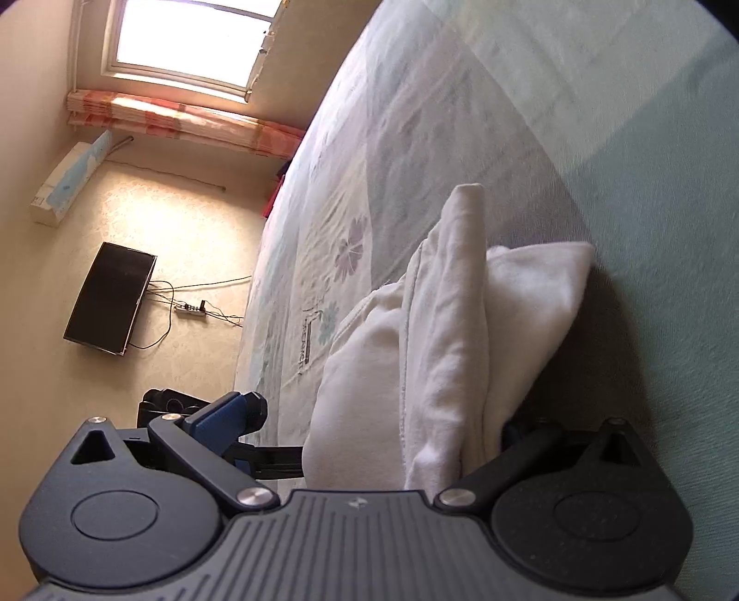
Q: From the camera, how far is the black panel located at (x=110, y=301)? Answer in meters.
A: 1.754 meters.
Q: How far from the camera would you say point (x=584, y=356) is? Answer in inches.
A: 5.3 inches.
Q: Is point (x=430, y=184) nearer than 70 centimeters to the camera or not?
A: Yes.
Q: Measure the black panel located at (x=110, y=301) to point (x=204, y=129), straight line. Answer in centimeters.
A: 158.6 centimeters.
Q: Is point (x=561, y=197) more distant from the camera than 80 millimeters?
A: Yes.
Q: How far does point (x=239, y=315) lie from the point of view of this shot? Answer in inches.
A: 91.0 inches.
